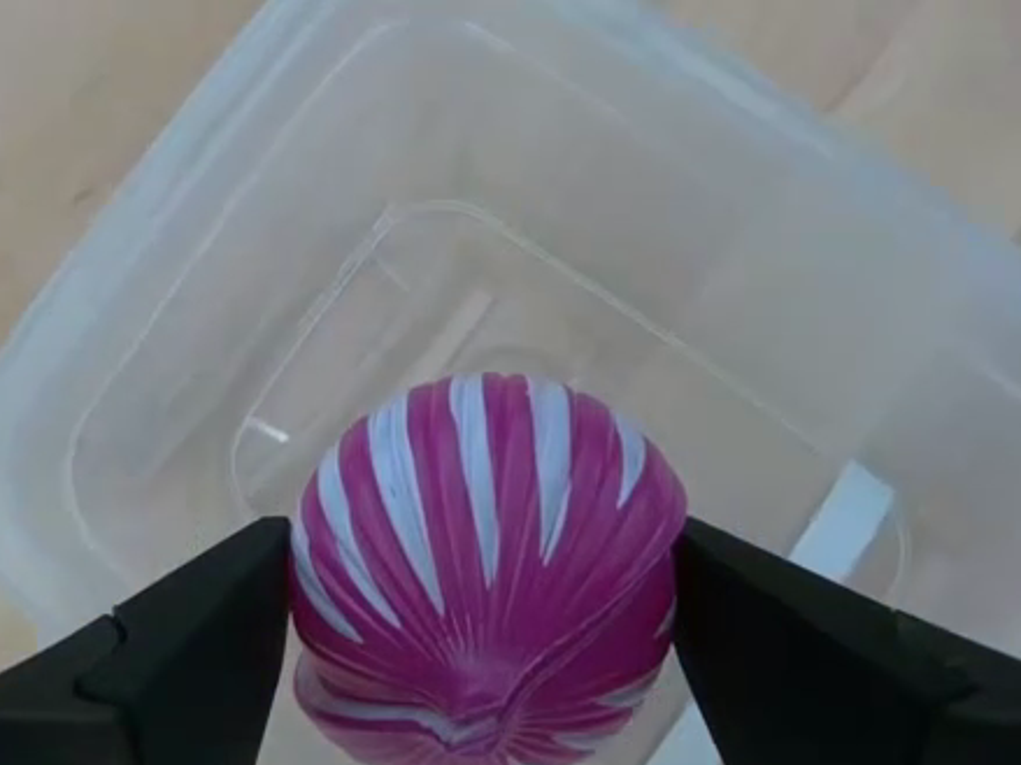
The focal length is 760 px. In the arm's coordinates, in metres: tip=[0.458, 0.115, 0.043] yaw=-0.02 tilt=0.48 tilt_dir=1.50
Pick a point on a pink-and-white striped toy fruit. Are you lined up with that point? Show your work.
Pink-and-white striped toy fruit: at (489, 522)
Spot straight below the gripper: (484, 556)
Error right in the image ≈ -0.002 m
Error up in the image ≈ 0.005 m
Image right, in the arm's axes = (cos(yaw), sin(yaw)) = (cos(-0.02), sin(-0.02)) = (1.000, -0.020)
Image up, in the arm's axes = (-sin(yaw), cos(yaw)) = (0.020, 1.000)
Move = error right × image right + error up × image up = -0.002 × (1.000, -0.020) + 0.005 × (0.020, 1.000) = (-0.002, 0.005) m
Goal = tip + move = (0.458, 0.115) + (-0.002, 0.005) = (0.456, 0.120) m
Distance to move = √((-0.002)² + 0.005²) = 0.005 m
Lined up (within 0.02 m)? 0.005 < 0.02, so yes
